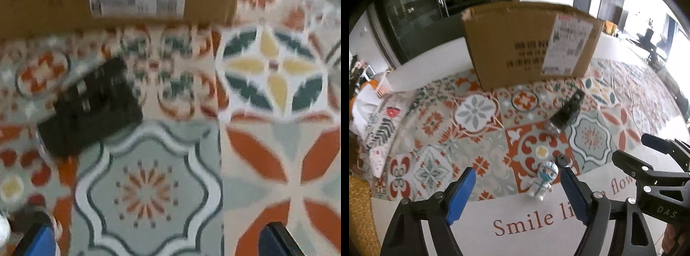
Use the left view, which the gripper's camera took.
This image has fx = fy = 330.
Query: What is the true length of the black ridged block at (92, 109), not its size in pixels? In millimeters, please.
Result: 67
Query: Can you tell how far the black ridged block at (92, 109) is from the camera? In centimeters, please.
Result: 19.5
